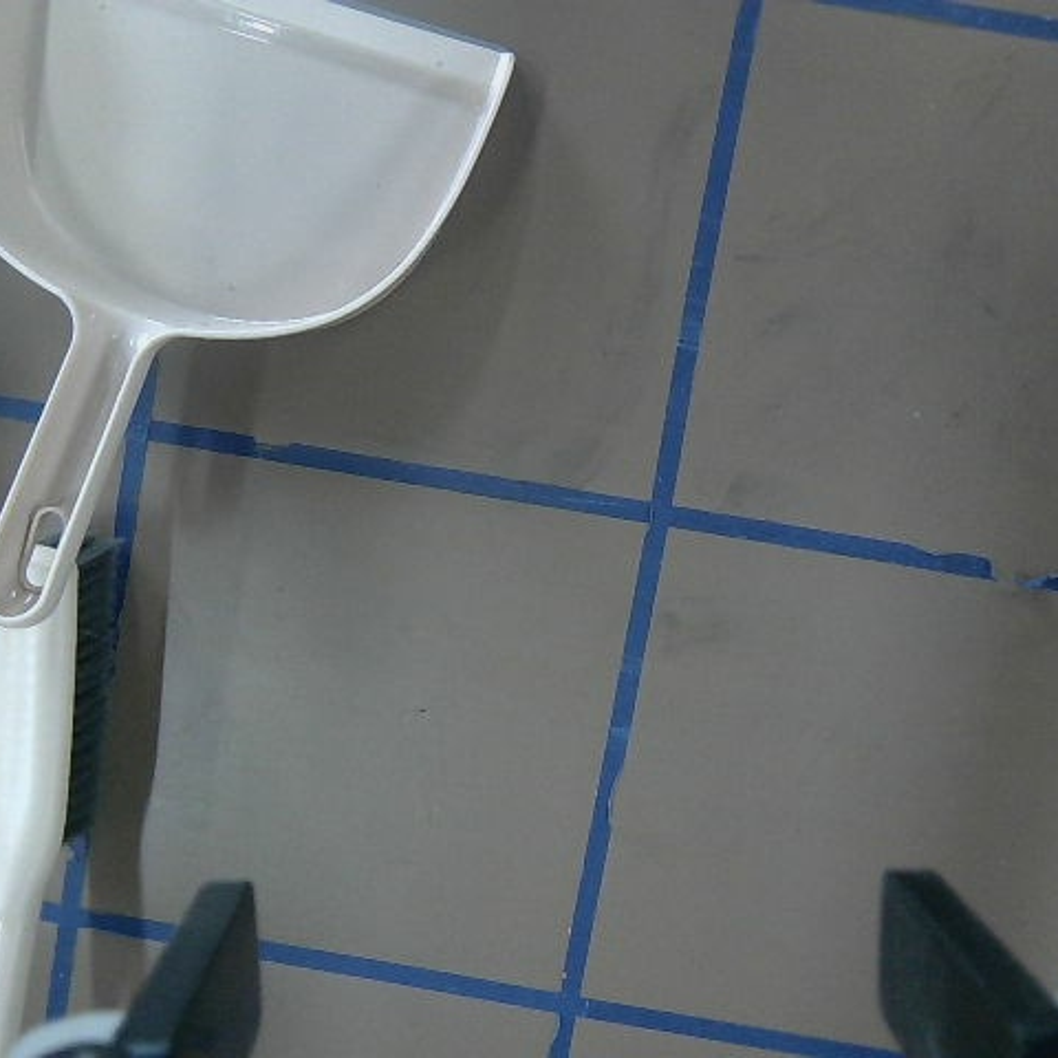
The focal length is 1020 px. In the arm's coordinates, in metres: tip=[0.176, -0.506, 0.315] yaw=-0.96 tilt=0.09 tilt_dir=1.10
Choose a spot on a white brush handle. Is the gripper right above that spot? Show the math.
White brush handle: at (29, 662)
Going straight down, the gripper lands at: (544, 642)
Gap right in the picture ≈ -0.216 m
Gap up in the picture ≈ 0.001 m
Picture right, in the arm's axes = (cos(yaw), sin(yaw)) = (cos(-0.96), sin(-0.96)) = (0.574, -0.819)
Picture up, in the arm's axes = (-sin(yaw), cos(yaw)) = (0.819, 0.574)
Move = gap right * picture right + gap up * picture up = -0.216 * (0.574, -0.819) + 0.001 * (0.819, 0.574) = (-0.123, 0.177) m
New position = tip + move = (0.176, -0.506) + (-0.123, 0.177) = (0.053, -0.329) m
Length of the move = sqrt((-0.123)^2 + 0.177^2) = 0.216 m
Lined up (within 0.02 m)? 0.216 >= 0.02, so no
